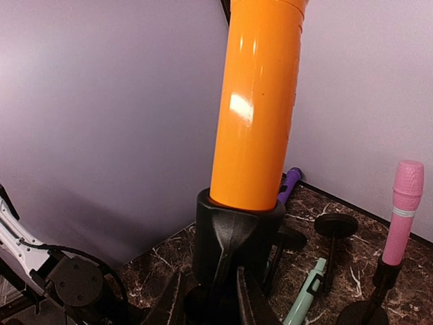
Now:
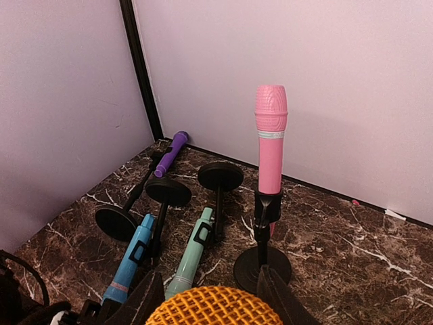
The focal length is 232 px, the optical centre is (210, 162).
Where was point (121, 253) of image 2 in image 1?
hidden
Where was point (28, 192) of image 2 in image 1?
[135, 217]
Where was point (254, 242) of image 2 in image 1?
[359, 296]
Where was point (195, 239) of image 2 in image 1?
[308, 290]
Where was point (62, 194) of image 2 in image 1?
[170, 221]
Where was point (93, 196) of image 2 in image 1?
hidden
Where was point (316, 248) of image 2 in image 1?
[413, 307]
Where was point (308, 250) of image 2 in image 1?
[406, 308]
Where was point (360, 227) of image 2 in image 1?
out of view
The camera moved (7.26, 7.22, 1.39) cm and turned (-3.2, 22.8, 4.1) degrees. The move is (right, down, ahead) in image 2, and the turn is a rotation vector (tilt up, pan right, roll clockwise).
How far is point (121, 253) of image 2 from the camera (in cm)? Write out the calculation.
Same point in image 1: hidden, so can't triangulate
Depth ≈ 47.6 cm
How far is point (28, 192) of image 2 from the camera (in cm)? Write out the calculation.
Same point in image 1: (135, 217)
Lens distortion: too large to triangulate
Depth ≈ 53.7 cm
